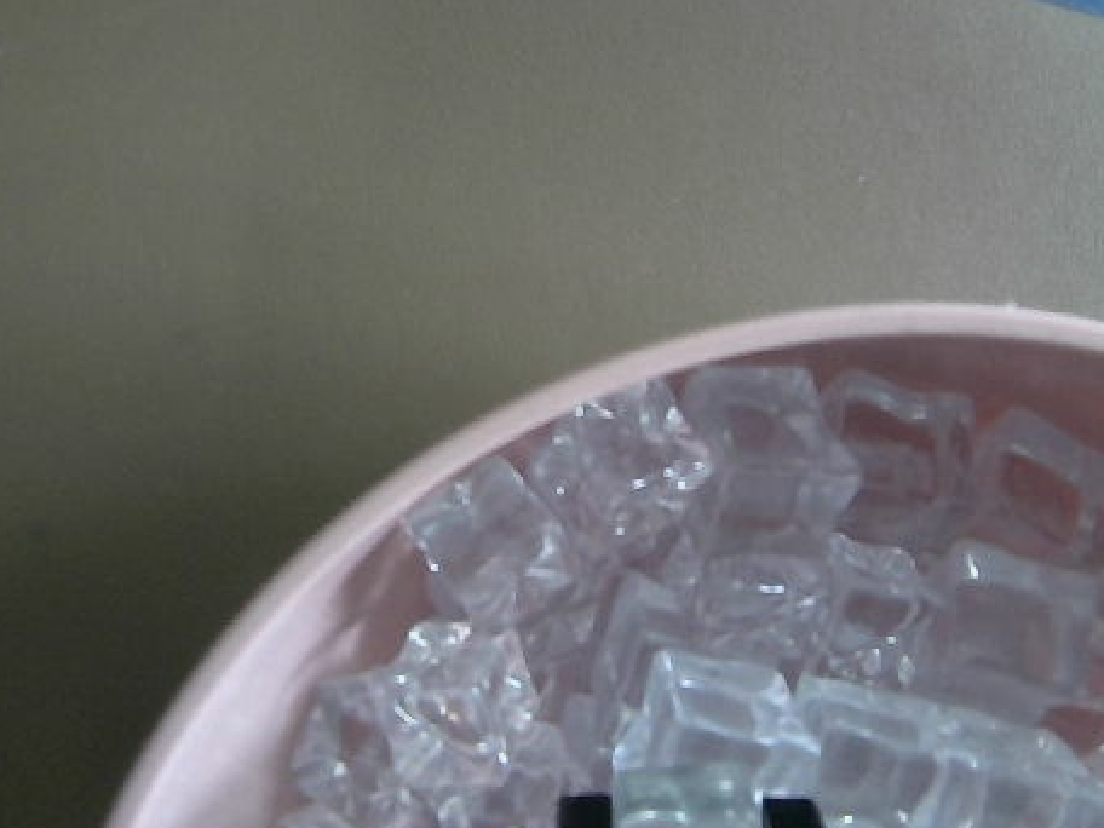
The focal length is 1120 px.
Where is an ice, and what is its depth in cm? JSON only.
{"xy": [1049, 504], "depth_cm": 18.1}
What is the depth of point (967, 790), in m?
0.172
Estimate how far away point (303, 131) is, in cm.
21.5
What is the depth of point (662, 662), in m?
0.174
